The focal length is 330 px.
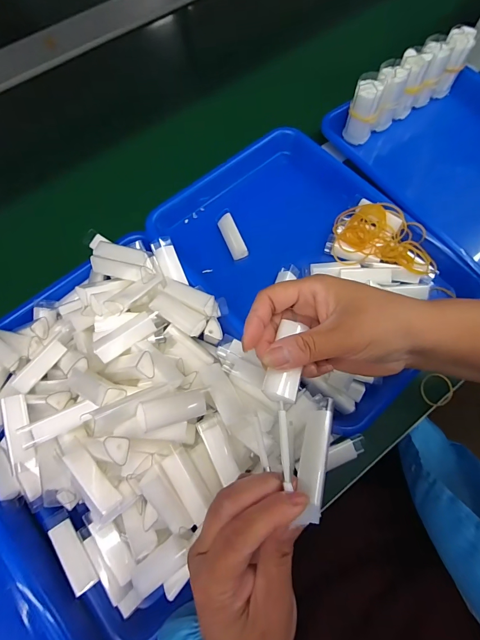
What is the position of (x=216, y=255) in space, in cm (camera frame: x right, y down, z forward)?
(-2.9, -7.9, 39.5)

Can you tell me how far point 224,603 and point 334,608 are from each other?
0.441 feet

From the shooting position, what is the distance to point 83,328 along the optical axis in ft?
1.108

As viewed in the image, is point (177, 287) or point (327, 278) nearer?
point (327, 278)

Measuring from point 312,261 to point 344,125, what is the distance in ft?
0.690

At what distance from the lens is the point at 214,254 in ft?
1.297

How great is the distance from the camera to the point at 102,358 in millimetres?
290

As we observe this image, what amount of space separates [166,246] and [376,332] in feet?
0.779

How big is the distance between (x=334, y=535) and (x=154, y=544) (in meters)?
0.196

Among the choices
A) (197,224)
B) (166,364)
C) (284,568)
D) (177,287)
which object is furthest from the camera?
(197,224)

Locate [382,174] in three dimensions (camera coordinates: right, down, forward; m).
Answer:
(0.254, -0.259, 0.582)

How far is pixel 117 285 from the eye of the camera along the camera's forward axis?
320mm

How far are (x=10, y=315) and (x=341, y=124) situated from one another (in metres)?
0.475

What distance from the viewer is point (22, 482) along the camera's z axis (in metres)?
0.280

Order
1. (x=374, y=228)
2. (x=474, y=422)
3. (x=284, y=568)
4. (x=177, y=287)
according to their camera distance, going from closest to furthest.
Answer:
(x=284, y=568), (x=177, y=287), (x=374, y=228), (x=474, y=422)

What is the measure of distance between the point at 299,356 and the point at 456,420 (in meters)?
0.717

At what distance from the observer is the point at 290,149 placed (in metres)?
0.433

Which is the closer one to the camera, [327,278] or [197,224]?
[327,278]

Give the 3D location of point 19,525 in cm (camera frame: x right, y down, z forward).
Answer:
(-18.4, 17.2, 27.2)

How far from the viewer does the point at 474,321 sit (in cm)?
21.6

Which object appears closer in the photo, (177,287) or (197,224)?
(177,287)

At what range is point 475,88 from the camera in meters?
0.455

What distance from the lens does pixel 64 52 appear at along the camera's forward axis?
23.42 inches
